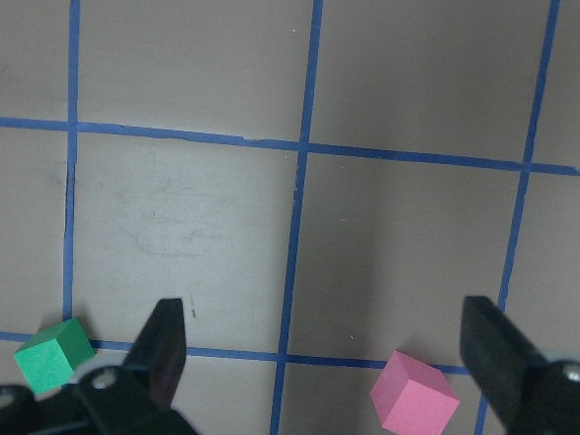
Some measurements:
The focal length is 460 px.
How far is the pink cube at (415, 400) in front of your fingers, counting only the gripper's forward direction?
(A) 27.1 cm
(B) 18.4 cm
A

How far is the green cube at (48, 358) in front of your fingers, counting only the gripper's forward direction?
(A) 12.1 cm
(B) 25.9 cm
B

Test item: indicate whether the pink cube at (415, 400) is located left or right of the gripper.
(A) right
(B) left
A

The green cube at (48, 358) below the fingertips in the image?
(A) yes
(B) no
A

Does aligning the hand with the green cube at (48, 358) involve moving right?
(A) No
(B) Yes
A

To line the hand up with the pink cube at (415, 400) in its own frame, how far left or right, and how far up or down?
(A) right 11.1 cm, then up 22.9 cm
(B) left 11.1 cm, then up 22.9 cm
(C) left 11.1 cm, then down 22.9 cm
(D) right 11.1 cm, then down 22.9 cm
D

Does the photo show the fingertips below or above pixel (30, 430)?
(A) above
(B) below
A

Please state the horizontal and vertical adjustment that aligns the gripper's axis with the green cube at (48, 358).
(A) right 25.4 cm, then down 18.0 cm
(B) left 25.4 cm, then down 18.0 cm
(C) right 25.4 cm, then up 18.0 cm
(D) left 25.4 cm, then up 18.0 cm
B

